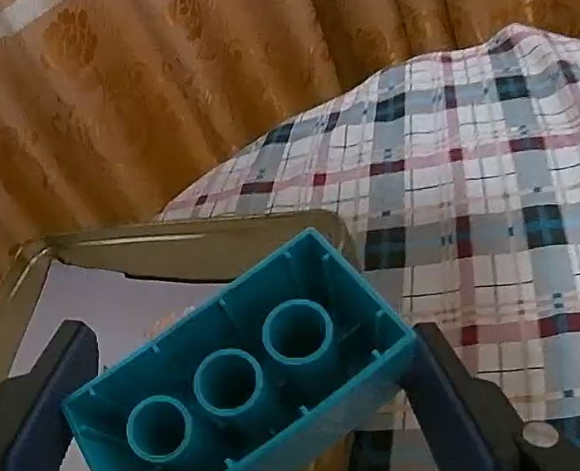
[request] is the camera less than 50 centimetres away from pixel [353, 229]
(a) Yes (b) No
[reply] (a) Yes
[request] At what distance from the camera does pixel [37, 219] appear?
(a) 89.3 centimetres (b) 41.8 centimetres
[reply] (a) 89.3 centimetres
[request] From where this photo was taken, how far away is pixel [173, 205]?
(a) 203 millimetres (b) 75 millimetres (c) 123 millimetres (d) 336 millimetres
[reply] (d) 336 millimetres
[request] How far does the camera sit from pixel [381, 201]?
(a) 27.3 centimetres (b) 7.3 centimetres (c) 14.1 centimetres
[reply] (a) 27.3 centimetres
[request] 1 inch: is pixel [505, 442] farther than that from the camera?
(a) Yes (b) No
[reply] (a) Yes
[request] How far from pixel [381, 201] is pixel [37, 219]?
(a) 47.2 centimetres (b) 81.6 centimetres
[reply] (b) 81.6 centimetres
